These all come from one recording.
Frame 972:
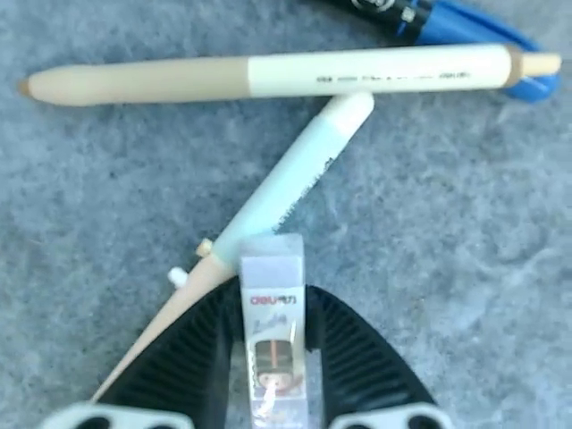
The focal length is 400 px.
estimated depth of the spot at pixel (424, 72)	11 centimetres
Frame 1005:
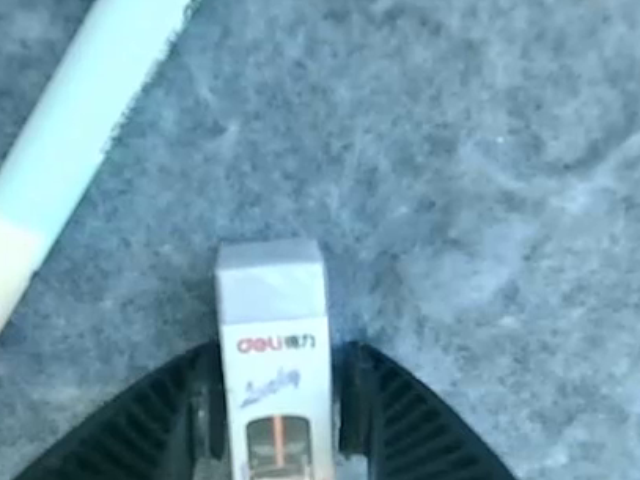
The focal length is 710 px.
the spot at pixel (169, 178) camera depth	12 centimetres
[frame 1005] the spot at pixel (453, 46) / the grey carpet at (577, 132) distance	3 centimetres
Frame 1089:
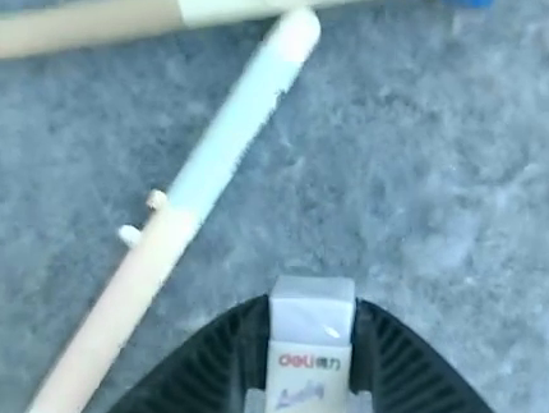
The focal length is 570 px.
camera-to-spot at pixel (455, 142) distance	16 centimetres
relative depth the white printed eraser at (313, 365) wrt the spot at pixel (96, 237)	-6 centimetres
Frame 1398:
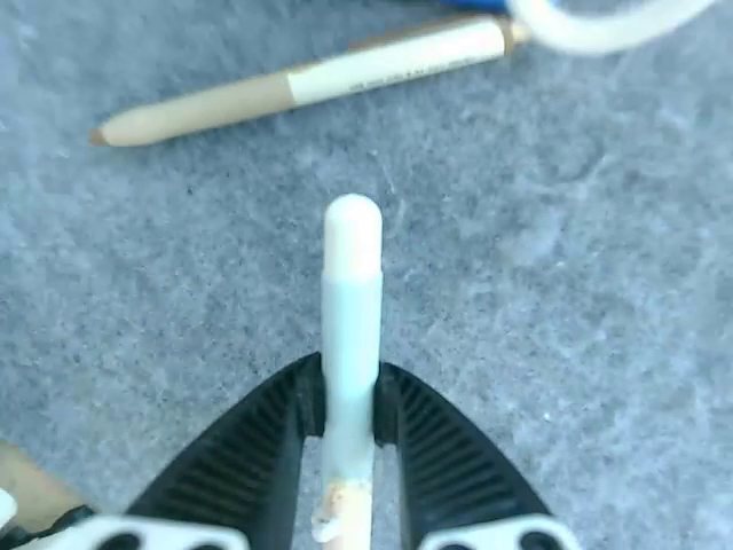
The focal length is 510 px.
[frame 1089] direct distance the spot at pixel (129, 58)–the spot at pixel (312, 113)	5 centimetres
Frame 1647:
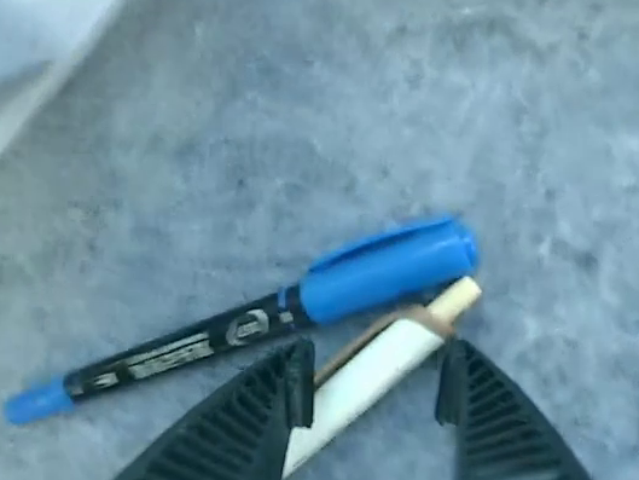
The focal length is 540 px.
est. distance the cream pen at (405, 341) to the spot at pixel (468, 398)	2 centimetres
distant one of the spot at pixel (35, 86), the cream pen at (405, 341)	The spot at pixel (35, 86)
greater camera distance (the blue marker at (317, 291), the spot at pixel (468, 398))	The blue marker at (317, 291)
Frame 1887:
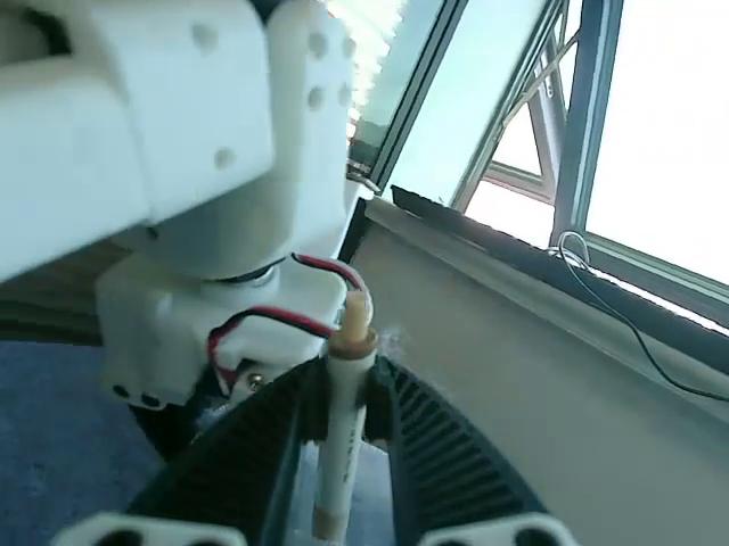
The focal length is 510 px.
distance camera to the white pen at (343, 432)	13 centimetres
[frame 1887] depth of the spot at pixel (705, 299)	68 centimetres
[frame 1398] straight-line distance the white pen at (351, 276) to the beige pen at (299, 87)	7 centimetres
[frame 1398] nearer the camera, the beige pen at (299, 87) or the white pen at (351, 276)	The white pen
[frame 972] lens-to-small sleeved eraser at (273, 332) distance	11 centimetres
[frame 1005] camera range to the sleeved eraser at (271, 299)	11 centimetres
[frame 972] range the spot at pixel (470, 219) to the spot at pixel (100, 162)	12 centimetres
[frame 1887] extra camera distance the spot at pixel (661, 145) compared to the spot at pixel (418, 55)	11 centimetres
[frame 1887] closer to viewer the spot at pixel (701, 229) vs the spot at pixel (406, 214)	The spot at pixel (406, 214)
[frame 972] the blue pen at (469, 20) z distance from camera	11 centimetres
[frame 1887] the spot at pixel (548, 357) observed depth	46 centimetres
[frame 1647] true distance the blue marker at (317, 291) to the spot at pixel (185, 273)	5 centimetres
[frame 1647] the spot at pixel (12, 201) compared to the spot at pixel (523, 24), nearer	The spot at pixel (523, 24)
